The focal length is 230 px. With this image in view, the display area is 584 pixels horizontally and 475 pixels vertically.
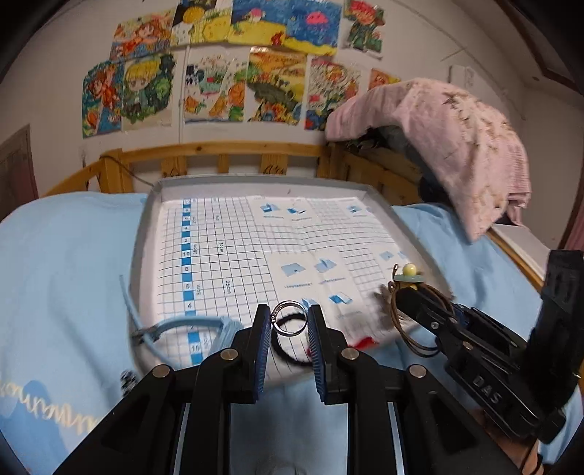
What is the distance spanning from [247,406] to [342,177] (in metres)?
1.00

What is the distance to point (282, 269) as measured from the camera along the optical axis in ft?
0.78

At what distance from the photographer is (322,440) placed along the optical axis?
126mm

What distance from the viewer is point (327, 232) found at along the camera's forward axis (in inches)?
11.71

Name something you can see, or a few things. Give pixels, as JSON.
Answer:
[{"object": "black hair tie", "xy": [292, 350]}, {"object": "light blue blanket", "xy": [65, 255]}, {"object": "blue strap watch", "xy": [175, 328]}]

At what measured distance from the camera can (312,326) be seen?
0.339ft

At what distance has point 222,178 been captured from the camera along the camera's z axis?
0.28 metres

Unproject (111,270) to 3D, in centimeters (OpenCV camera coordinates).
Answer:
(-17.4, 1.5, 17.1)

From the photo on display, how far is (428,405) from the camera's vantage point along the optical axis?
4.6 centimetres

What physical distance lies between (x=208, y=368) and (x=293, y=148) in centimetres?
100.6

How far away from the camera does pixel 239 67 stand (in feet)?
2.24

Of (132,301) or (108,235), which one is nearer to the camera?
(132,301)

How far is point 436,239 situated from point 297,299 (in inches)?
11.15

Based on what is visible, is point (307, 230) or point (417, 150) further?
point (417, 150)

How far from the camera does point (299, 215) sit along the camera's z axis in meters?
0.31

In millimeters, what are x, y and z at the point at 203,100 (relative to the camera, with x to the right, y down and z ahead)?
(-359, -649, 732)

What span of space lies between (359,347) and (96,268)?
0.27m

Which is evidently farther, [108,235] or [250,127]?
[250,127]
